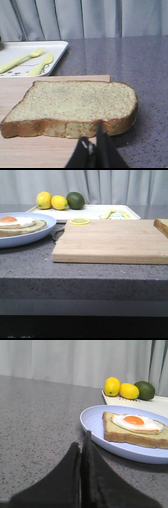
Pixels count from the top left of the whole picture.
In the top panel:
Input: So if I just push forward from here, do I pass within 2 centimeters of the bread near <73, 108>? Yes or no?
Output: No
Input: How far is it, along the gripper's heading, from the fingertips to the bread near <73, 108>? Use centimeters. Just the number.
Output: 16.0
